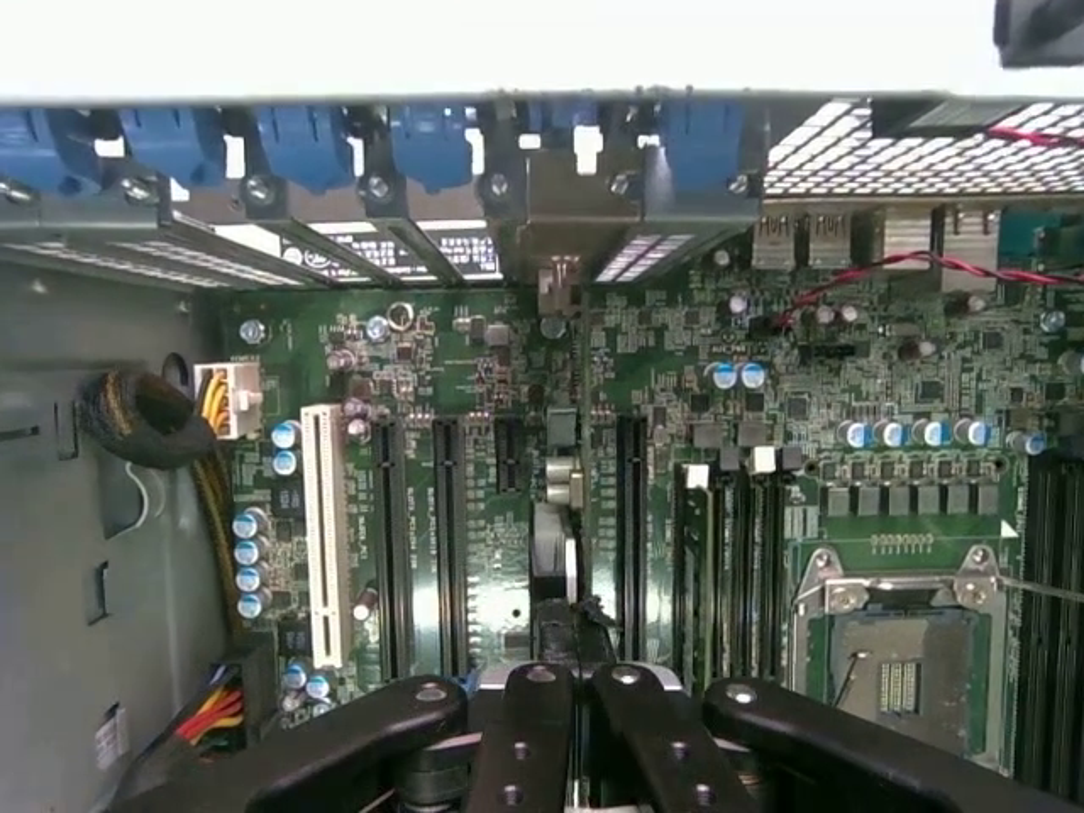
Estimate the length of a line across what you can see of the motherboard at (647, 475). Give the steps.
True size ≈ 27.4 cm
Opposite edges: (232, 449), (1026, 500)
Size in the image = √((1026 - 232)² + (500 - 449)²) = 796 px
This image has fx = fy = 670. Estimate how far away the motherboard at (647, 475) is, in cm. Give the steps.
Depth = focal length × true size / size in the image = 670 × 27.4 / 796 = 23.1 cm
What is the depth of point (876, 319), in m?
0.224
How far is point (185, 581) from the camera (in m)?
0.207
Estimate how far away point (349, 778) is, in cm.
8.7
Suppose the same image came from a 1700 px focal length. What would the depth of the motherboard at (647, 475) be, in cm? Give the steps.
Depth = focal length × true size / size in the image = 1700 × 27.4 / 796 = 58.5 cm
